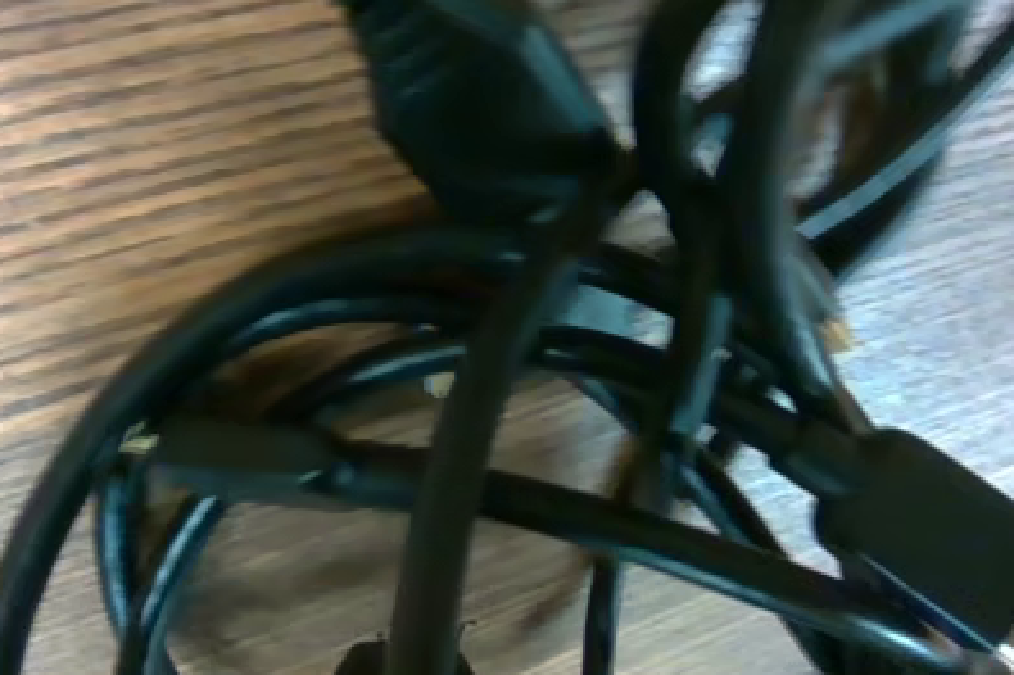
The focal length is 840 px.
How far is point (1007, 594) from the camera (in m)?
0.089
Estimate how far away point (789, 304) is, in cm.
9.0
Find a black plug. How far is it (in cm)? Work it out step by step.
Location: (491, 116)
Edge pixels: (376, 104), (535, 5)
Size in pixels = √((535 - 376)² + (104 - 5)²) = 187 px
Real size ≈ 1.9 cm
Distance = focal length · real size / size in pixels = 840 · 1.9 / 187 = 8.5 cm
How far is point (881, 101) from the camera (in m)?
0.116
